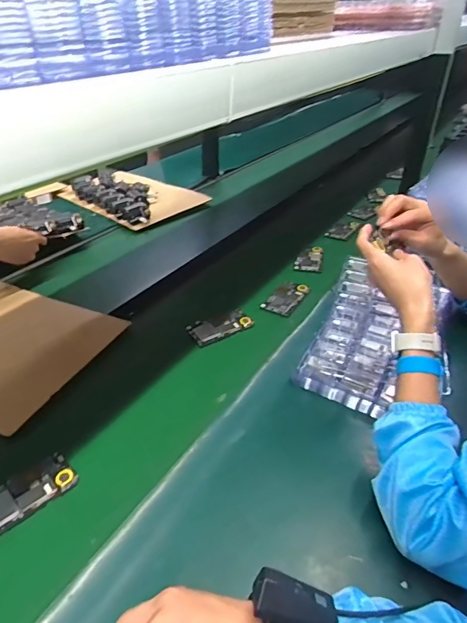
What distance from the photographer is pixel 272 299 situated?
0.90 meters

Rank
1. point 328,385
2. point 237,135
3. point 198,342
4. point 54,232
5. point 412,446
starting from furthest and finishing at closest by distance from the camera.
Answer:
1. point 237,135
2. point 54,232
3. point 198,342
4. point 328,385
5. point 412,446

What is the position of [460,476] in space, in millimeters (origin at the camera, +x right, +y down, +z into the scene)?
(231, 167, 429)

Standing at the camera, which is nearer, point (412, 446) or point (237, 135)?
point (412, 446)

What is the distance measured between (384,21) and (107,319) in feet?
3.15

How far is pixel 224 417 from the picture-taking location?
61.6 cm

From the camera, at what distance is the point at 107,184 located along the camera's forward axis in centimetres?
141.7

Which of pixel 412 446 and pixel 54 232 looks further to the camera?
pixel 54 232

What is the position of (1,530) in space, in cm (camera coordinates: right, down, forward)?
(-27.7, 26.1, 50.3)

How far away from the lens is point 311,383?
26.47 inches

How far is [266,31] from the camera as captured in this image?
0.48m

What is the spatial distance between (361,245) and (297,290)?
0.34m

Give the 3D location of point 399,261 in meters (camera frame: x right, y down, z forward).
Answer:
(0.222, -0.067, 0.565)

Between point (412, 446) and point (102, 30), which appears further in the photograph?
point (412, 446)

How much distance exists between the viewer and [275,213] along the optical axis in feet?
4.15

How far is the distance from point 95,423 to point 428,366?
61.1cm

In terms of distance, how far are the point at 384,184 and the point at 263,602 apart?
1.32 metres

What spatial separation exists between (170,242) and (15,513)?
0.85 meters

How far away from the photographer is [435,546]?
43.4 cm

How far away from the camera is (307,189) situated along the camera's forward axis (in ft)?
4.20

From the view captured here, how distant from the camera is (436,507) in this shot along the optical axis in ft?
1.42

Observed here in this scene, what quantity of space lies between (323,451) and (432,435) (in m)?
0.19

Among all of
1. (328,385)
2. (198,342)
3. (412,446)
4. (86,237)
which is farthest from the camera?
(86,237)
